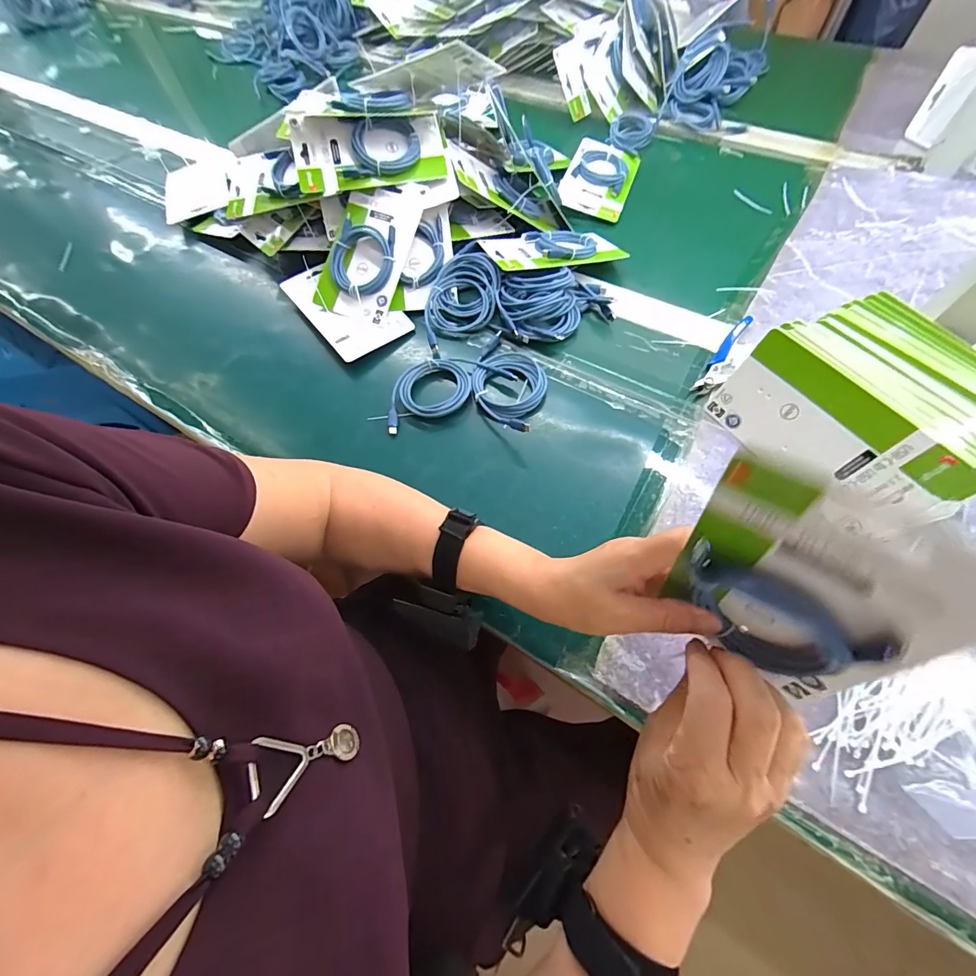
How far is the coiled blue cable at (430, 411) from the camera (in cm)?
47.9
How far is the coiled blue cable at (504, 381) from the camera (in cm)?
46.7
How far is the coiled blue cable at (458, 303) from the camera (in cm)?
51.6
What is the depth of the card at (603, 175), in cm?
64.1
